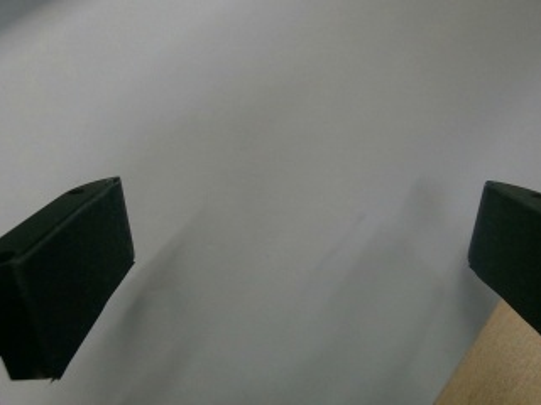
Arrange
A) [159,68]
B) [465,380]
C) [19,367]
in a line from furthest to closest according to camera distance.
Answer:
[159,68]
[465,380]
[19,367]

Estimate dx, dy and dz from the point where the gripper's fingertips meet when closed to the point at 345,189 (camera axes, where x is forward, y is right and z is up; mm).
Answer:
(13, 14, 6)

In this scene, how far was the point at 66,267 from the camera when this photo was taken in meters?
0.070

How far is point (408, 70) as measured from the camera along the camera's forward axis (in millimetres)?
145

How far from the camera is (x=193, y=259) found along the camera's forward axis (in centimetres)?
11.6

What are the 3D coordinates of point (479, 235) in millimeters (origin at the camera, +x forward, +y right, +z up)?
(89, 51, -8)

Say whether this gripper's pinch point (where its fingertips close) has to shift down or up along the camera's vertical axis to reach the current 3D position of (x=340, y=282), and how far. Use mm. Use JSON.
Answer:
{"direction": "down", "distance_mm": 22}

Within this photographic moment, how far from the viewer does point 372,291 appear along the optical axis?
0.362 feet

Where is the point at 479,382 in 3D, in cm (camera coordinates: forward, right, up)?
(10.0, 5.8, -5.0)

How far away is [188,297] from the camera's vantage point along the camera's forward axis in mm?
111

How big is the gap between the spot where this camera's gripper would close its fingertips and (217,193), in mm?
33

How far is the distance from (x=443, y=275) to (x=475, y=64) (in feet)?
0.296

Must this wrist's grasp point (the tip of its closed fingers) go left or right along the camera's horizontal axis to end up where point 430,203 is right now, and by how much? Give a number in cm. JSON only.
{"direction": "right", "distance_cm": 4.2}

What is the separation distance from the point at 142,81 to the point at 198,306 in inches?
3.60

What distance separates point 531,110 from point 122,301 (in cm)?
16.0

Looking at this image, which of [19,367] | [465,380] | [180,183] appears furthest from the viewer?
[180,183]

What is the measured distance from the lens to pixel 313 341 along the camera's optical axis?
0.343 feet

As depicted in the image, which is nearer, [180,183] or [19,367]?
[19,367]

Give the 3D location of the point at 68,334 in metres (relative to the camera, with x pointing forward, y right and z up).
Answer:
(0.070, -0.038, -0.025)

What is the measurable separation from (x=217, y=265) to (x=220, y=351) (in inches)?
0.99

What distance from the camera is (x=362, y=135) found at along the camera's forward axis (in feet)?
0.437

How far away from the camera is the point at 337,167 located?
128 mm

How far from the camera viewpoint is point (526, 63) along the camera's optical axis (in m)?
0.145

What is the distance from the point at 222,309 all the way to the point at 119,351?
0.103ft

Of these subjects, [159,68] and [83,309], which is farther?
[159,68]

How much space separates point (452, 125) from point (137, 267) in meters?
0.121

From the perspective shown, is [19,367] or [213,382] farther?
[213,382]
